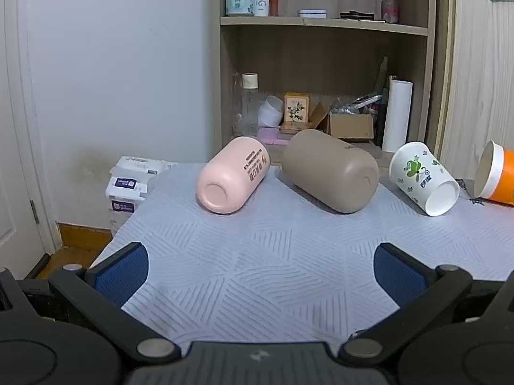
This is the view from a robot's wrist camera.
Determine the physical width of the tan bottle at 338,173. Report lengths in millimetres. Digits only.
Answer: 72
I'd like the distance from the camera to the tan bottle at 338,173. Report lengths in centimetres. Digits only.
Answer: 37.1
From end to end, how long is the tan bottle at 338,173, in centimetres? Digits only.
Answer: 11.9
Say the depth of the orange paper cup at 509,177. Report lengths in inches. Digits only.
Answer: 14.7
